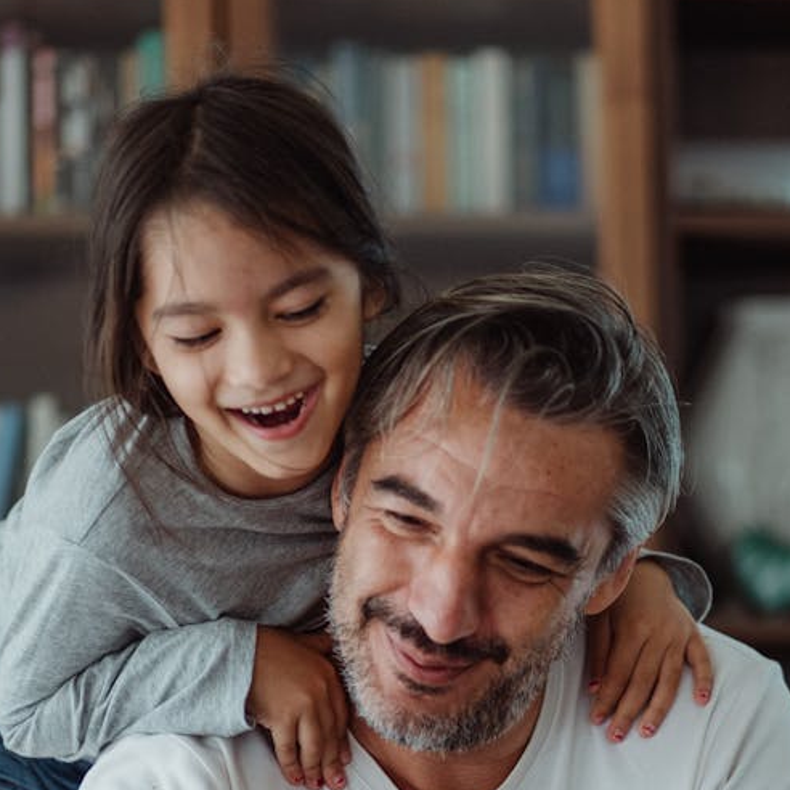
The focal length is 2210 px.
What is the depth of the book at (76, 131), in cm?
284.4
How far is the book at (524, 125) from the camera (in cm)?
288.7
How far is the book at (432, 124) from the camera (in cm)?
289.1
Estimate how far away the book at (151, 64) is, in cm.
284.4
